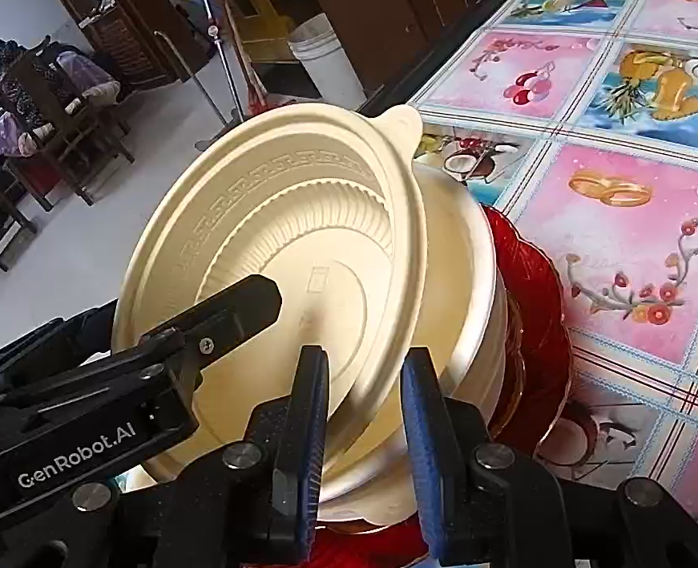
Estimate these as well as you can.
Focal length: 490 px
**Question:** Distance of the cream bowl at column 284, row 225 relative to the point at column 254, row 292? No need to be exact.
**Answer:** 6 centimetres

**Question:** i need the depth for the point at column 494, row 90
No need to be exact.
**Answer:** 38 centimetres

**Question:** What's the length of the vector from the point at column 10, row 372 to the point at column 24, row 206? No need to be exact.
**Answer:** 391 centimetres

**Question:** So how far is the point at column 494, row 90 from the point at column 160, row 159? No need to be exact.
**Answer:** 264 centimetres

